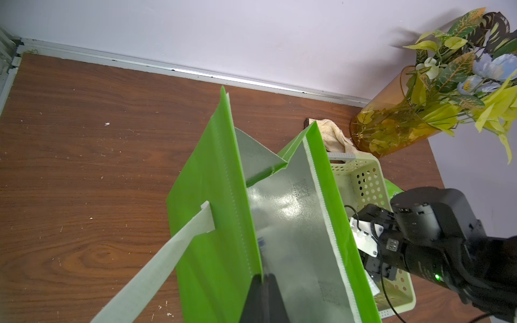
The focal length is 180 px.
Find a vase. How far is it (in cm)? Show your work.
Location: (388, 126)
Endpoints: (379, 93), (402, 148)
Size in pixels = sqrt((402 - 379)^2 + (148 - 93)^2) = 60 px
True size: about 14.6 cm
Distance from the camera = focal length * true size / size in pixels = 180 * 14.6 / 60 = 43.8 cm
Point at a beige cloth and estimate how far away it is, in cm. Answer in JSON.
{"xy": [338, 144], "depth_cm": 49.8}
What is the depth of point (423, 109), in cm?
38.9
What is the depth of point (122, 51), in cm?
41.9
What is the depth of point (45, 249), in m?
0.286
